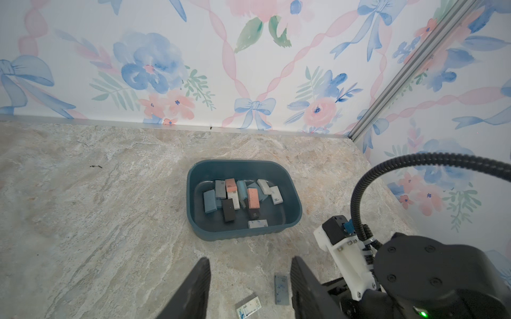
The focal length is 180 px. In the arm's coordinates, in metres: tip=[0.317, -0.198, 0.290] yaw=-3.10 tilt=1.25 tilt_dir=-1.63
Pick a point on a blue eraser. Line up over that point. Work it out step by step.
Blue eraser: pixel (210, 203)
Going straight down, the gripper lands at: (204, 318)
Gap right in the image ≈ -0.021 m (measured in the arm's xy plane; from this camera angle, the point appears right of the landing spot)
Gap up in the image ≈ 0.176 m
Image right, in the arm's axes = (cos(yaw), sin(yaw)) = (cos(-3.10), sin(-3.10)) = (-0.999, -0.042)
Image up, in the arm's axes = (-sin(yaw), cos(yaw)) = (0.042, -0.999)
Move = gap right · image right + gap up · image up = -0.021 · (-0.999, -0.042) + 0.176 · (0.042, -0.999) = (0.028, -0.175) m
Target = tip + move = (0.317, -0.198) + (0.028, -0.175) = (0.345, -0.373) m
Distance to move = √(0.028² + (-0.175)²) = 0.177 m
Already lined up (within 0.02 m)? 0.177 ≥ 0.02, so no
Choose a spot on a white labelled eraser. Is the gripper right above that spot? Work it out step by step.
White labelled eraser: pixel (261, 182)
Going straight down, the gripper lands at: (204, 318)
Gap right in the image ≈ 0.101 m
Gap up in the image ≈ 0.260 m
Image right, in the arm's axes = (cos(yaw), sin(yaw)) = (cos(-3.10), sin(-3.10)) = (-0.999, -0.042)
Image up, in the arm's axes = (-sin(yaw), cos(yaw)) = (0.042, -0.999)
Move = gap right · image right + gap up · image up = 0.101 · (-0.999, -0.042) + 0.260 · (0.042, -0.999) = (-0.090, -0.264) m
Target = tip + move = (0.317, -0.198) + (-0.090, -0.264) = (0.227, -0.462) m
Distance to move = √((-0.090)² + (-0.264)²) = 0.279 m
Lined up (within 0.02 m)? 0.279 ≥ 0.02, so no
